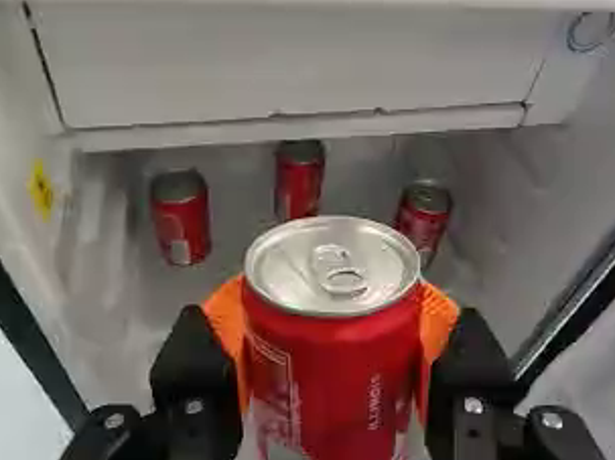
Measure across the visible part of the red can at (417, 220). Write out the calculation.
Physical size ~ 5.7 cm
Endpoints: (396, 213), (446, 230)
Size in pixels = sqrt((446 - 396)**2 + (230 - 213)**2) = 53 px
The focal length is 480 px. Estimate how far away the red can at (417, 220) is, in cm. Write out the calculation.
Depth = focal length * physical size / size in pixels = 480 * 5.7 / 53 = 51.6 cm
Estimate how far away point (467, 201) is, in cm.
57.6
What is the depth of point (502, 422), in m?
0.128
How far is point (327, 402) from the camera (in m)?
0.135
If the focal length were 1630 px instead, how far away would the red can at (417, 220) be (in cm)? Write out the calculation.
Depth = focal length * physical size / size in pixels = 1630 * 5.7 / 53 = 175.3 cm
